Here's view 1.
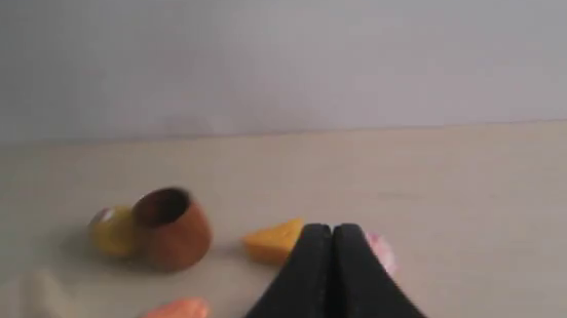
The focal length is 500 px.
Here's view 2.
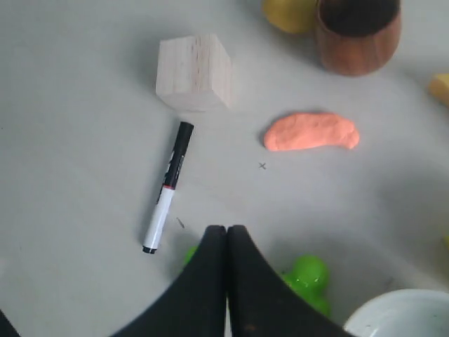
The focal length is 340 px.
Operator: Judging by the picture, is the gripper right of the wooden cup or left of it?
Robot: left
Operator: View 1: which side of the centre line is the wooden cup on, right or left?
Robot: left
